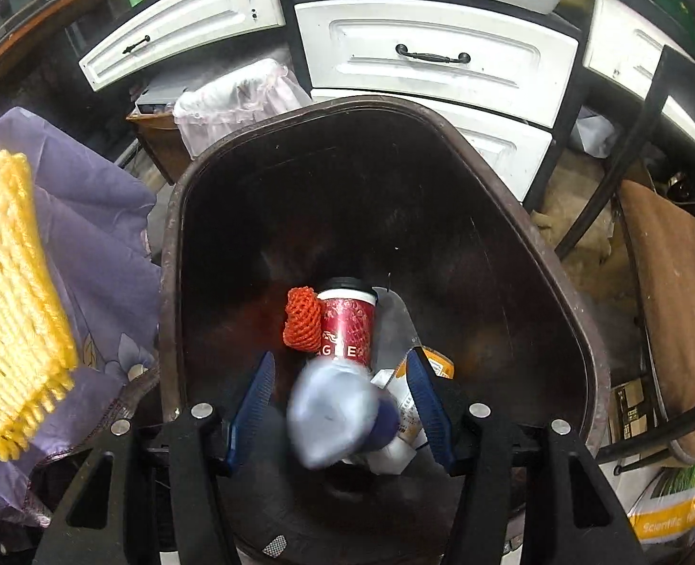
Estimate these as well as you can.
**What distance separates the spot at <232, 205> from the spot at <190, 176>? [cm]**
About 5.0 centimetres.

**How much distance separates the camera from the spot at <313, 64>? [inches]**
I'd estimate 15.6 inches.

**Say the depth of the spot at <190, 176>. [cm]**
18.4 centimetres.

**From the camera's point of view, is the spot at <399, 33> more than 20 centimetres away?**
Yes.

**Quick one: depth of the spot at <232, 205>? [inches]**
9.0 inches from the camera.

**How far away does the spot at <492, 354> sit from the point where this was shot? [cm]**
The depth is 20.1 centimetres.

